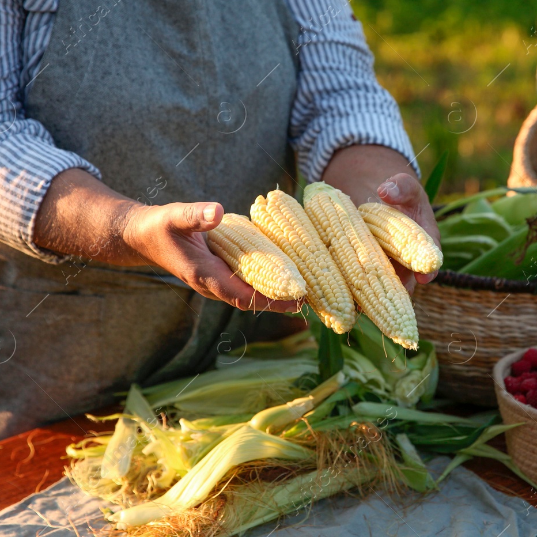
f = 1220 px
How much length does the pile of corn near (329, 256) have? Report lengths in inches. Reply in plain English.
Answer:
The actual length of the pile of corn near (329, 256) is close to 9.1 in.
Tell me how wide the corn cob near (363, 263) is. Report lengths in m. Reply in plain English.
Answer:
In reality, the corn cob near (363, 263) is 0.049 m wide.
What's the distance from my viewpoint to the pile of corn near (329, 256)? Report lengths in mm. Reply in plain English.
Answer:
The pile of corn near (329, 256) sits 1276 mm from the camera.
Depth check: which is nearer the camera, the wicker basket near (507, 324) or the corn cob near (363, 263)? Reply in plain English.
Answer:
Of the wicker basket near (507, 324) and the corn cob near (363, 263), nearest the camera position is the corn cob.
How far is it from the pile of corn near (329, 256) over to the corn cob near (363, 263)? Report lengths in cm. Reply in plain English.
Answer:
The Euclidean distance from the pile of corn near (329, 256) to the corn cob near (363, 263) measures 3.8 cm.
